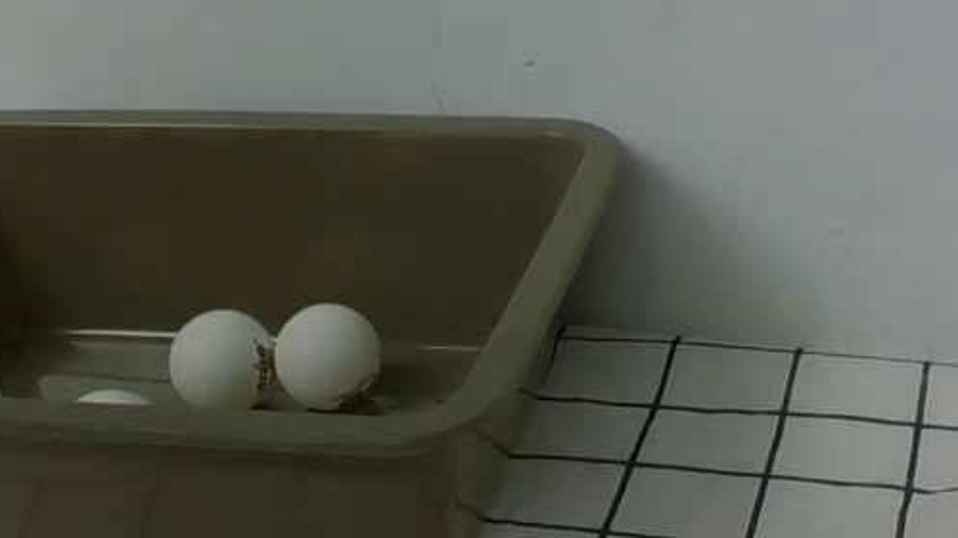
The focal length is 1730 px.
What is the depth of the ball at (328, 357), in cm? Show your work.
Real span ≈ 3.9 cm
Opposite edges: (274, 357), (380, 357)
Apparent span = 380 - 274 = 106 px
Distance = focal length · real span / apparent span = 1730 · 3.9 / 106 = 63.7 cm
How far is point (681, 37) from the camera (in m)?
0.630
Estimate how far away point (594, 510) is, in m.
0.593
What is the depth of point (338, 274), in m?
0.698
